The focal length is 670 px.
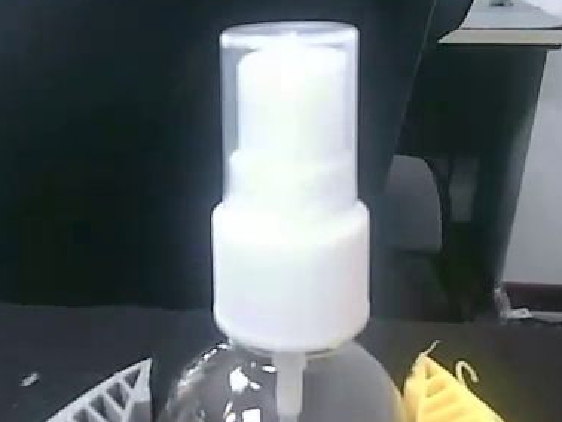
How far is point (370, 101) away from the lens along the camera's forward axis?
0.404 meters

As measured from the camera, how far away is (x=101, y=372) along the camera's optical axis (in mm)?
264

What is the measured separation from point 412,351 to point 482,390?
0.108 feet

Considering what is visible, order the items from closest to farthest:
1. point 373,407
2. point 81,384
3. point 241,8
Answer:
point 373,407 < point 81,384 < point 241,8

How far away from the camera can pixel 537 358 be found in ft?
0.921

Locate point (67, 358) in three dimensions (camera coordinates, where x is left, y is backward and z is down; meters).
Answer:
(0.088, -0.272, 0.061)

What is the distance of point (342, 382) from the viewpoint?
0.105m

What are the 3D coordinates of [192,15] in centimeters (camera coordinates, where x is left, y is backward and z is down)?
(4.7, -36.8, -10.4)

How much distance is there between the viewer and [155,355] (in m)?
0.276

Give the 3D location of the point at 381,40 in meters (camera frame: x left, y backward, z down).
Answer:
(-0.054, -0.382, -0.092)

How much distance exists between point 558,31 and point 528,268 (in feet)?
1.673

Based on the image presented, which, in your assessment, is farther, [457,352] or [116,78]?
[116,78]

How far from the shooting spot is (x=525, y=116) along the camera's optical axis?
128.8cm

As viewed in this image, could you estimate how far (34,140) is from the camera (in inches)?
17.79

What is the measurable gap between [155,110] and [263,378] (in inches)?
12.82

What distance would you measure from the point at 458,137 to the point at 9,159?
101.4 cm

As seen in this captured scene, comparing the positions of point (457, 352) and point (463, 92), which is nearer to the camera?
point (457, 352)

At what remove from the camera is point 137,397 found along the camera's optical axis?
11.0 cm

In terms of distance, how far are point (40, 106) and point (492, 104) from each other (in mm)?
1019

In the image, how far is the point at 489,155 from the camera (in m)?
1.334

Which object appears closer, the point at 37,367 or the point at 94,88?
the point at 37,367

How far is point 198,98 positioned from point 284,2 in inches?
2.90

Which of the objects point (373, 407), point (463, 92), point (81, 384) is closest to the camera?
point (373, 407)
